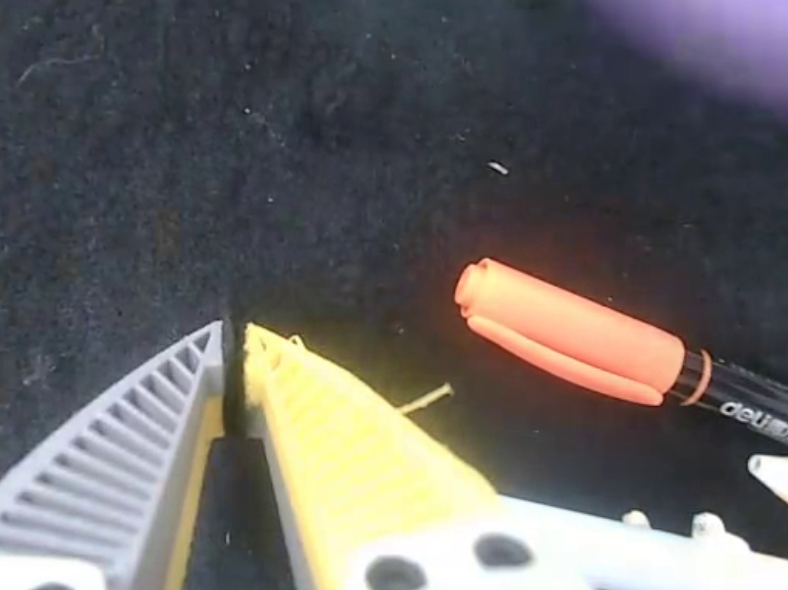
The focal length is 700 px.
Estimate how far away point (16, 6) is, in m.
0.141
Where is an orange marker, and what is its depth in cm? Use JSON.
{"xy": [587, 344], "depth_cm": 12.6}
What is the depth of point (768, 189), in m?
0.138
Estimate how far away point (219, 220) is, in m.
0.138
